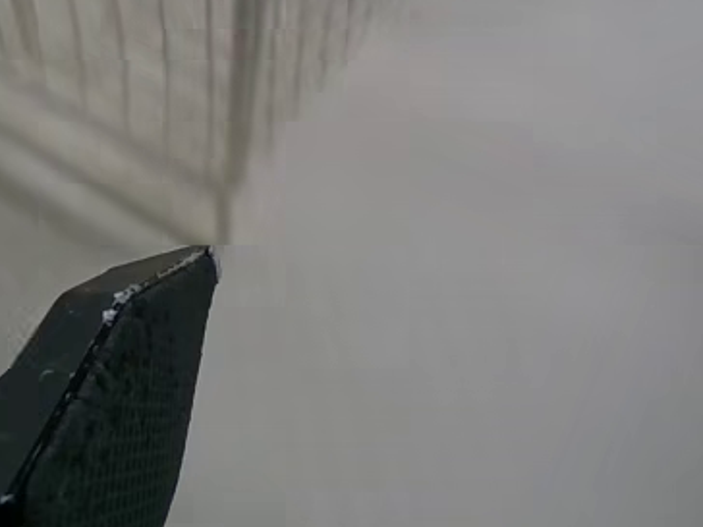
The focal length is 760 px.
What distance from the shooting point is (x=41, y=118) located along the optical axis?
0.769 ft

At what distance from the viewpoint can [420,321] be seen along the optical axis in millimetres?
218

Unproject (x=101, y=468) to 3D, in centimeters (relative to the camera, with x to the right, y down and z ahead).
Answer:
(-2.1, 1.7, 6.7)

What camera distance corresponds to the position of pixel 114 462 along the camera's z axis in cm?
7.0

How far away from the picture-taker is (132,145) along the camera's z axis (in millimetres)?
234

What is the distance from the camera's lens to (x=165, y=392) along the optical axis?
0.268ft

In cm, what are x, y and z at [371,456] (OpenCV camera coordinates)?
(0.5, 4.9, 19.7)

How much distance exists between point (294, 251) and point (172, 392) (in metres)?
0.140

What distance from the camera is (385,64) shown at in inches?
10.38

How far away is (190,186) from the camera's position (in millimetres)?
229

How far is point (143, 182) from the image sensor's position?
228 millimetres

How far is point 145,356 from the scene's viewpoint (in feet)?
0.252

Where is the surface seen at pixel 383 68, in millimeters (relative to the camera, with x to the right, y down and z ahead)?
(11, -69, 263)

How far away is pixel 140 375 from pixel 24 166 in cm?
17.3
